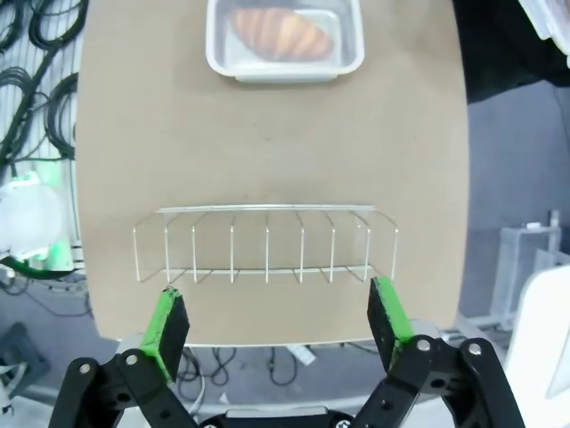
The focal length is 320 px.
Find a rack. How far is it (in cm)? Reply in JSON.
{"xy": [232, 241], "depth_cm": 43.6}
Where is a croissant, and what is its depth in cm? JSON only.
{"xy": [278, 35], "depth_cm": 41.8}
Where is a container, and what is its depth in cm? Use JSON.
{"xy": [234, 58], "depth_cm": 42.1}
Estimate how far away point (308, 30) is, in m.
0.416
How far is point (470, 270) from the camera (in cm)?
139.6
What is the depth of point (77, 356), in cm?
149.6
